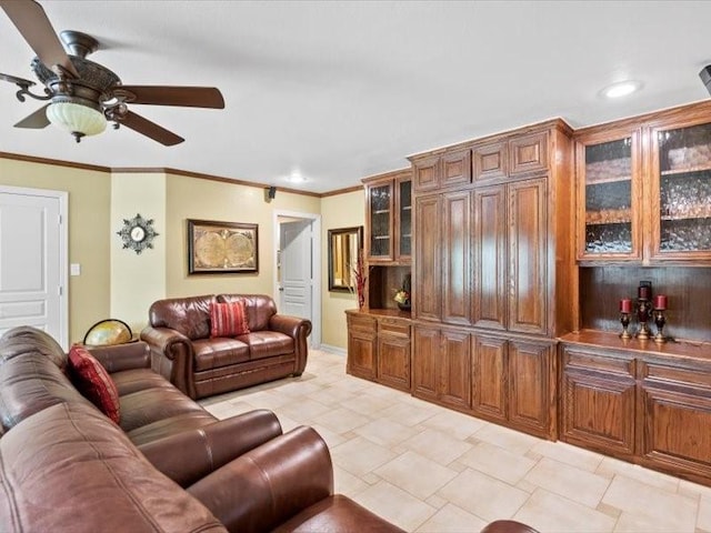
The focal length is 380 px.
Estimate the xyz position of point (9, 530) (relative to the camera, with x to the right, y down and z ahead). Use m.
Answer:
(-0.55, 0.42, 0.61)

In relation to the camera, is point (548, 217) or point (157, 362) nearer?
point (548, 217)

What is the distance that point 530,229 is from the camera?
300 centimetres

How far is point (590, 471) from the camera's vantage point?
251 centimetres

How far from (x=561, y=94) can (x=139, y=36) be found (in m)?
2.44

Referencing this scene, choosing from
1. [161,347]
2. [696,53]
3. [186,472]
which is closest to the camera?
[186,472]

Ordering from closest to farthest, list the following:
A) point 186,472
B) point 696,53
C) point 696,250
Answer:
1. point 186,472
2. point 696,53
3. point 696,250

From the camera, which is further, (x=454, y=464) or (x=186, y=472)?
(x=454, y=464)

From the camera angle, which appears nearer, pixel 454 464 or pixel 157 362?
pixel 454 464

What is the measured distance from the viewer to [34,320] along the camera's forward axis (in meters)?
3.94

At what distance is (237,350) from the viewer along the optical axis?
13.0 feet

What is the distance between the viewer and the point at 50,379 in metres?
1.57

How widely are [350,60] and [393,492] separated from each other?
8.17ft

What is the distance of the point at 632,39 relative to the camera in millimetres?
1836

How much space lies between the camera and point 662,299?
2.76 m

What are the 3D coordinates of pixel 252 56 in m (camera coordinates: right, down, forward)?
(-0.54, -1.11, 2.02)

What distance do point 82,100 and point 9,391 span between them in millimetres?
1342

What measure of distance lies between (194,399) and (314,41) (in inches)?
130

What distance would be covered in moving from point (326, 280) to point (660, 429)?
4.20m

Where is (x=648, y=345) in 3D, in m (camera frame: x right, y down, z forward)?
(2.02, 0.55, 2.64)

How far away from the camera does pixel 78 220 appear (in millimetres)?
4195

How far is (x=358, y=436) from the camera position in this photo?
3.02 m

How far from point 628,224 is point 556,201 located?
57cm
